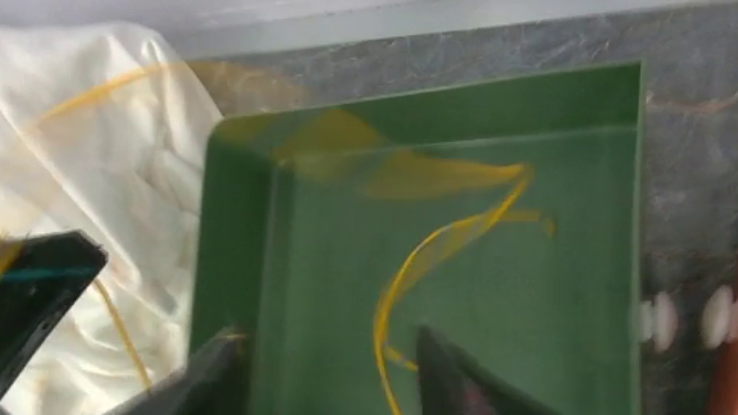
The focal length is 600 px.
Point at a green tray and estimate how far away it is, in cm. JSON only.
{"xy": [301, 255], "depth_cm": 32.9}
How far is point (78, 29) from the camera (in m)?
0.331
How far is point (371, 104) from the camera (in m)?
0.262
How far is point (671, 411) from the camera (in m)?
0.240
